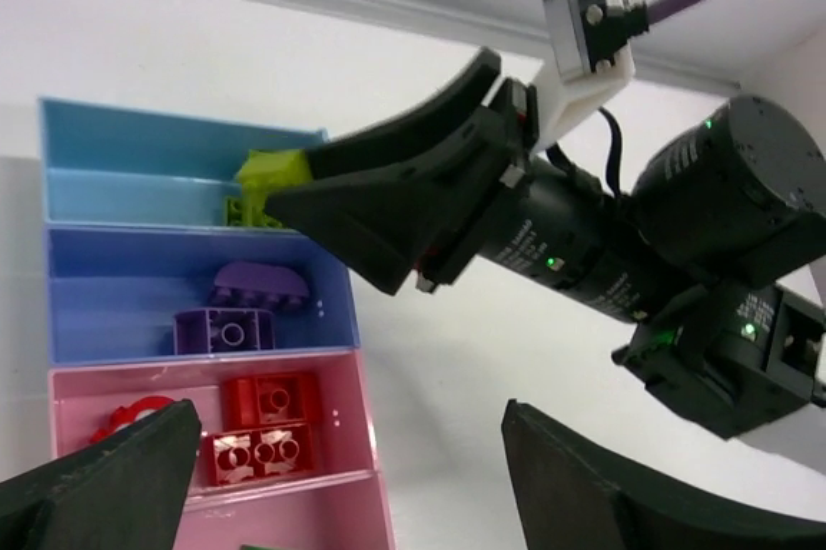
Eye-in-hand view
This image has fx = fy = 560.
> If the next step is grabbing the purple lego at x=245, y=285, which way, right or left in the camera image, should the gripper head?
Left.
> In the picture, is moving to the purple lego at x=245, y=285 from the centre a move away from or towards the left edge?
Towards.
